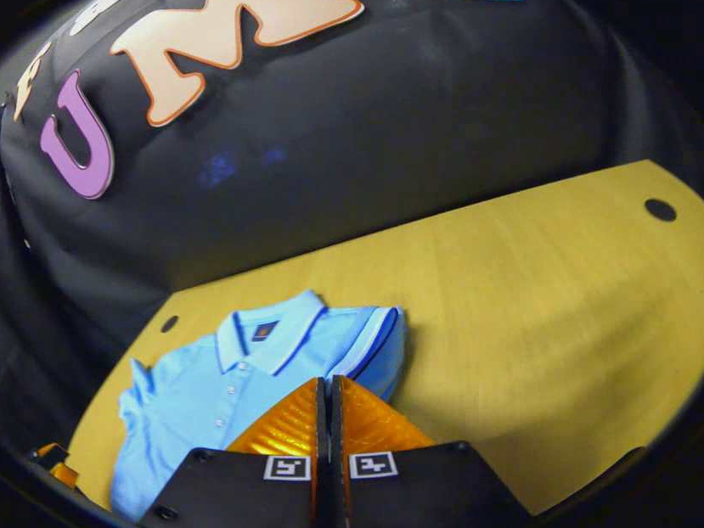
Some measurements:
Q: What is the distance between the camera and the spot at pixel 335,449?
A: About 7.5 centimeters
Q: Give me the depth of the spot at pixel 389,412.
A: About 10.2 centimeters
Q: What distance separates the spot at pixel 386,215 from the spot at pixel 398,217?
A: About 1.9 centimeters
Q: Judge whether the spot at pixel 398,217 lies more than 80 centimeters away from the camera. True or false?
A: False
